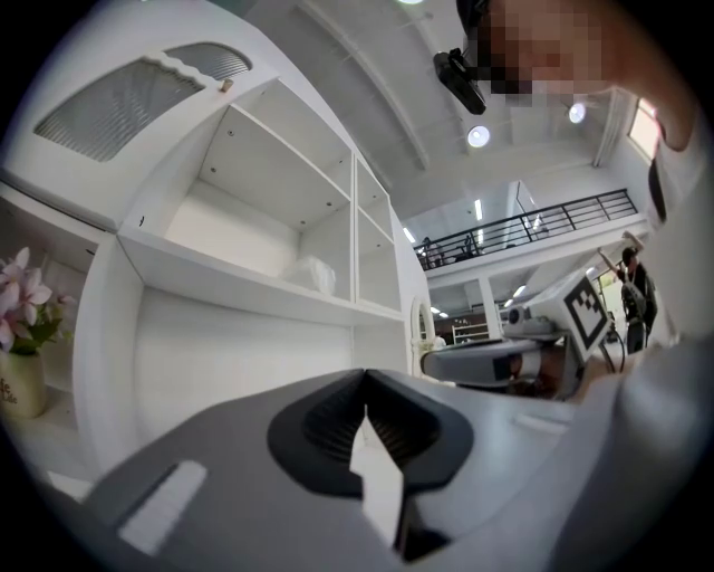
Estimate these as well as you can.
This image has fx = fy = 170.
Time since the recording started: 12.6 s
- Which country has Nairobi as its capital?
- Nairobi is the capital of Kenya.
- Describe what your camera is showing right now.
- A fisheye view shows a gripper in front of an empty-looking white shelving unit, with pink flowers on the left and people, a balcony railing and bright ceiling lights on the right.
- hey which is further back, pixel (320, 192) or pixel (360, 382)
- pixel (320, 192)
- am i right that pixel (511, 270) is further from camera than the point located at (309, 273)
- yes
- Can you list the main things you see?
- White shelves, pink flowers, a black railing, ceiling lights, people
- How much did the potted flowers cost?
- I can't tell what they cost from the picture.
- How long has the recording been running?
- 12.6 s
